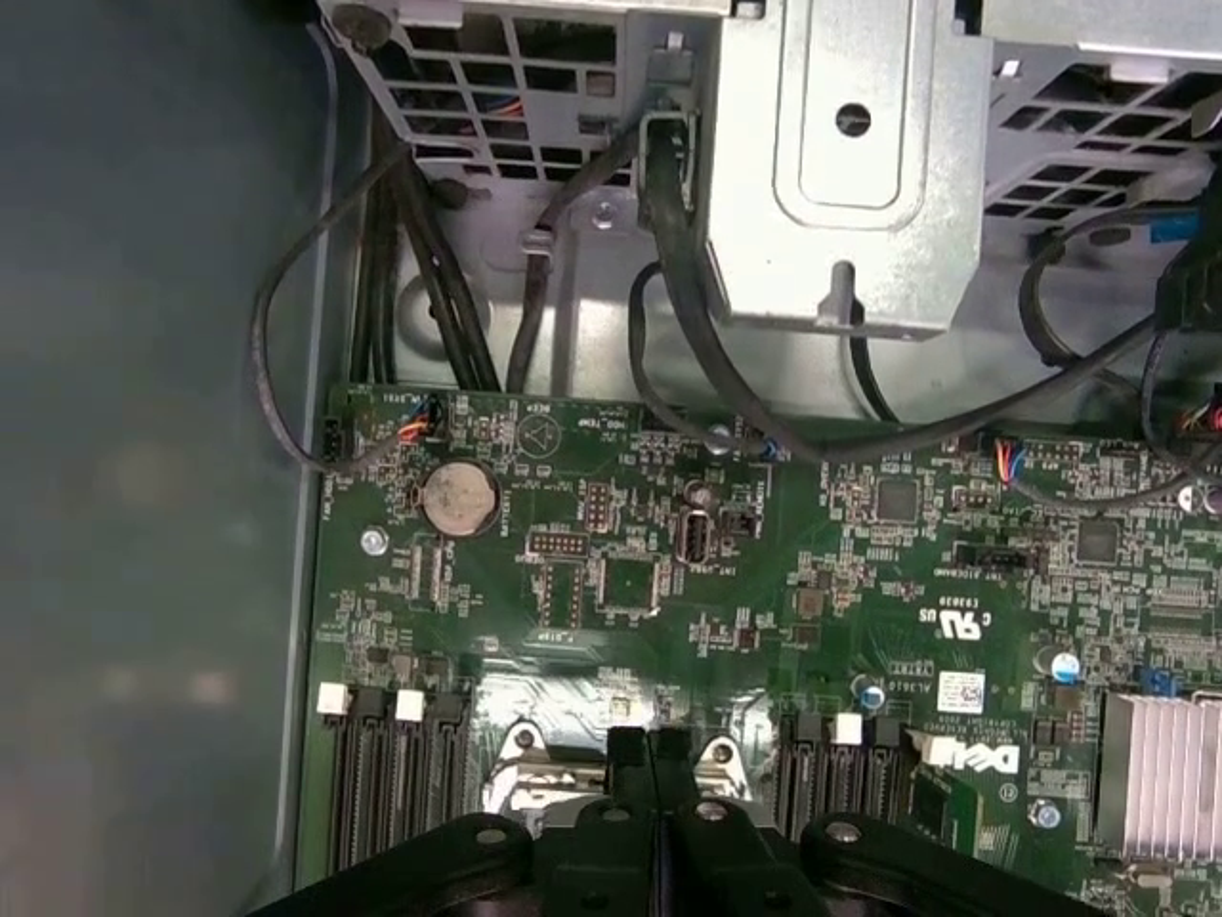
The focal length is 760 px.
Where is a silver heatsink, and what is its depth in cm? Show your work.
Position in the image: (1154, 765)
Edges: (1158, 858), (1164, 697)
Apparent span = sqrt((1164 - 1158)**2 + (858 - 697)**2) = 161 px
Real span ~ 4.4 cm
Distance from the camera = focal length * real span / apparent span = 760 * 4.4 / 161 = 20.8 cm
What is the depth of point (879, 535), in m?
0.213
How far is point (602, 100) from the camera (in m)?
0.168
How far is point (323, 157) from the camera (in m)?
0.202
